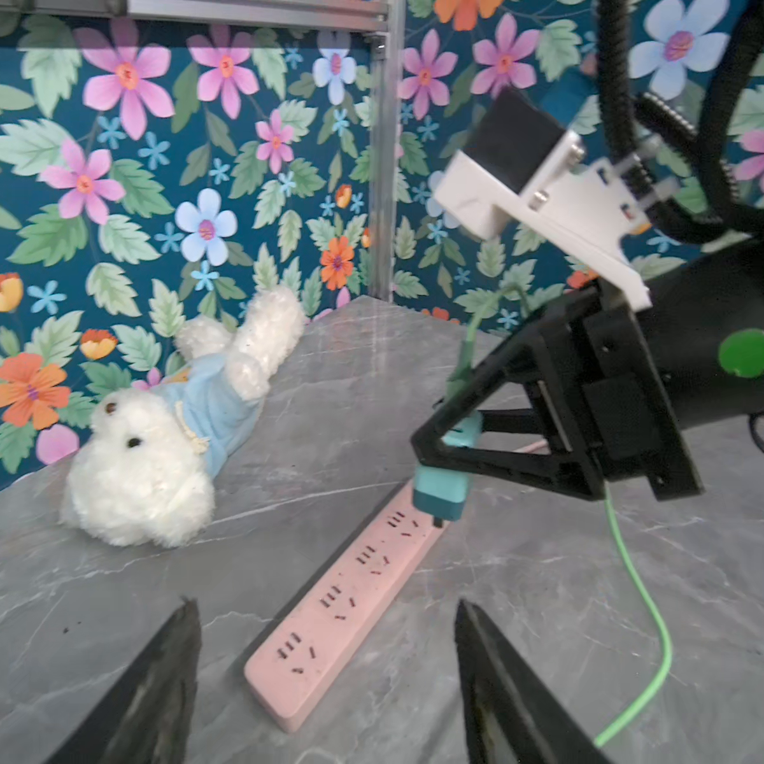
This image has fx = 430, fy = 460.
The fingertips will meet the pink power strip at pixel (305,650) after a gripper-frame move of 0.8 inches to the left, 7.4 inches down and 4.5 inches forward.
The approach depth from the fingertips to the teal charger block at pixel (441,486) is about 4.4 inches.
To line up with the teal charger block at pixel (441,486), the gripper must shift right.
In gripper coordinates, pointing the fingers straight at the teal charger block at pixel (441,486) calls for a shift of 2.2 inches to the right and 2.2 inches down.
